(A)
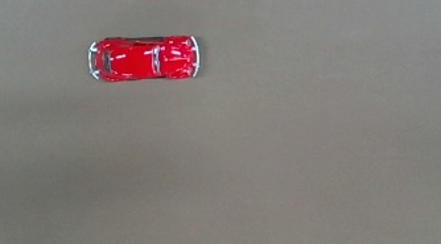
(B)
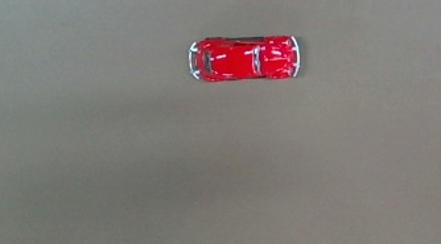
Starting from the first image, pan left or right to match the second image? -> left
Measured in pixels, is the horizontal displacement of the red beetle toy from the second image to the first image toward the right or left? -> left
